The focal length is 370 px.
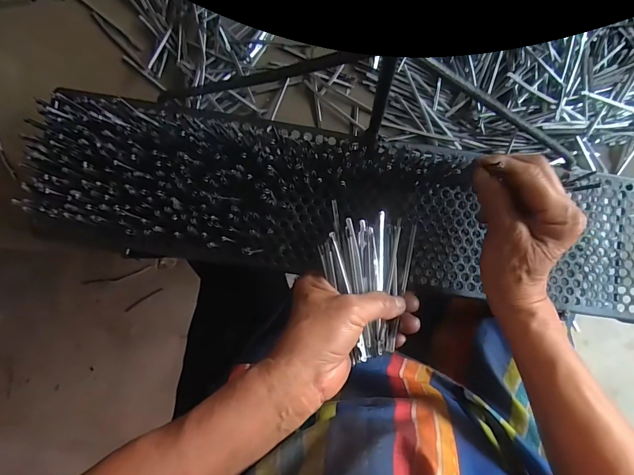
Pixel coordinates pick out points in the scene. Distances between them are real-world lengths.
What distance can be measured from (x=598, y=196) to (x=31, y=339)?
1.178 meters

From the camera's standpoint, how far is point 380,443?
0.844 ft

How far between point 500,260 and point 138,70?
466 millimetres

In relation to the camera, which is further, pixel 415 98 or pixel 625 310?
pixel 415 98

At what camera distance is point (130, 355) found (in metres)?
0.951

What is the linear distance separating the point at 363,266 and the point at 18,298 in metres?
0.983

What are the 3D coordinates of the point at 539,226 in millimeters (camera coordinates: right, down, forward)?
(161, -8, 254)

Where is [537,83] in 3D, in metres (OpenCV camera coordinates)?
(0.264, -0.184, 0.419)

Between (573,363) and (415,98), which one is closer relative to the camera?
(573,363)

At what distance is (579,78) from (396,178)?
0.895 feet

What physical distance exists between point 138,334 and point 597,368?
45.51 inches

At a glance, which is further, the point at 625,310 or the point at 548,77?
the point at 548,77

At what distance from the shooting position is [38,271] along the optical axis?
0.929 metres

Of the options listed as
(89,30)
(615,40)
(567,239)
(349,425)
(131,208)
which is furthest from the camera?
(89,30)

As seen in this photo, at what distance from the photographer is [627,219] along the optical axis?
1.154ft

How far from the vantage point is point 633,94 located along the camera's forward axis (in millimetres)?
416

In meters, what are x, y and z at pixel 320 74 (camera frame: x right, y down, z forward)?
(0.006, -0.201, 0.461)

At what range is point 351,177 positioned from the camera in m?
0.368

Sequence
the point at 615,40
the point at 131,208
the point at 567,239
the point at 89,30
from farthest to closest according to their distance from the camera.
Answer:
the point at 89,30 > the point at 615,40 > the point at 131,208 > the point at 567,239

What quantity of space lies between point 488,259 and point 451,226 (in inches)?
3.51

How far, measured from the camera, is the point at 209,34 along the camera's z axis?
0.469 metres

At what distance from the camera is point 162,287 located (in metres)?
0.958

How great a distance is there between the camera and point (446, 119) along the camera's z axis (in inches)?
17.51
